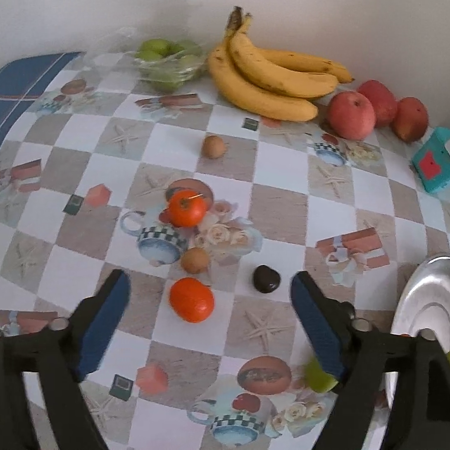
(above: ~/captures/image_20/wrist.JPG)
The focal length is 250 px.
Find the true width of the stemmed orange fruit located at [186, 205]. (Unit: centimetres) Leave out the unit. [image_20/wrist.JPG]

3.8

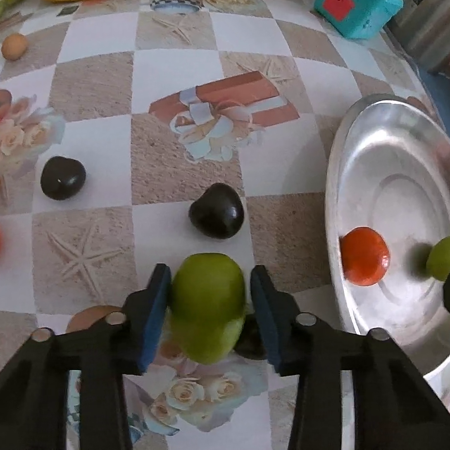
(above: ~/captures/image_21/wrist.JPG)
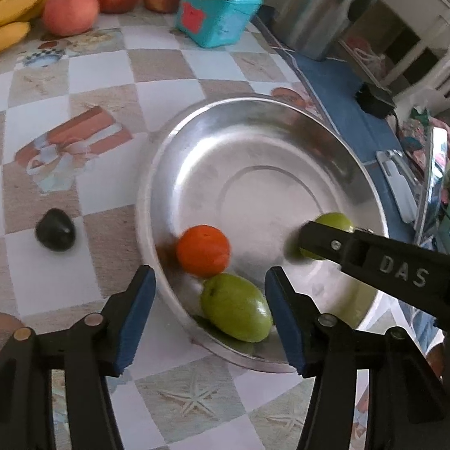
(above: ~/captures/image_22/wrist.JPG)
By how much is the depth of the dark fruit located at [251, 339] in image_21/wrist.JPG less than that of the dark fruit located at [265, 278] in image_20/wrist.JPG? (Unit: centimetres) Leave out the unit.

10.7

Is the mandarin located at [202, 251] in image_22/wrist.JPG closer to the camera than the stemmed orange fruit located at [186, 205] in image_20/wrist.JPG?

Yes.

